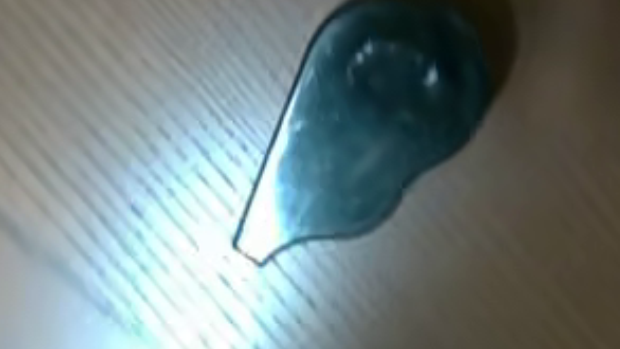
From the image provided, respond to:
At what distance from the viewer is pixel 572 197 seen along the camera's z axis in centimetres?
19.0

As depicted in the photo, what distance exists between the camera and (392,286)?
20.7 centimetres

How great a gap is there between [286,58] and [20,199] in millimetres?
103

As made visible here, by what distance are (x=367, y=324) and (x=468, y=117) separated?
7.5 cm

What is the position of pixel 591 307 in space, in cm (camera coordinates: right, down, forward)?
(8.0, 3.8, 19.8)

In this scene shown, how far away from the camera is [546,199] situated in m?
0.19

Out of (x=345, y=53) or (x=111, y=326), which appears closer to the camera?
(x=345, y=53)

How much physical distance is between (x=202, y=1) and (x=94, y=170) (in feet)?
0.21

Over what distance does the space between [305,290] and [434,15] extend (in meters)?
0.09

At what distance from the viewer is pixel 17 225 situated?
22.7cm

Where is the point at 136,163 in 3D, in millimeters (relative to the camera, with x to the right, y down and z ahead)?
(-54, -3, 212)

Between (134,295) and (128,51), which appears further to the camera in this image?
(134,295)

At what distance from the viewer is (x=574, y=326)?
7.87 inches

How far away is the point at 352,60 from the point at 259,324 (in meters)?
0.09

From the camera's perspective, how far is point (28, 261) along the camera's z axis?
23.0cm

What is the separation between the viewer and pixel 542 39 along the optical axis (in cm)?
18.1

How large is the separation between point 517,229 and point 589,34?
0.05 meters

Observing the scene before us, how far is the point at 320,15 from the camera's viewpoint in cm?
19.0

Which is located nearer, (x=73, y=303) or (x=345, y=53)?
(x=345, y=53)

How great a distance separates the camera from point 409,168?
7.12 inches

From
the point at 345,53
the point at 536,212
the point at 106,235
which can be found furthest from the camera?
the point at 106,235

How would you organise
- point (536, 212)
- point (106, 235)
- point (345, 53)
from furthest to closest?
point (106, 235), point (536, 212), point (345, 53)

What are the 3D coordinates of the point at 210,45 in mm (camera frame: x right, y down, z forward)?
(-29, -36, 197)
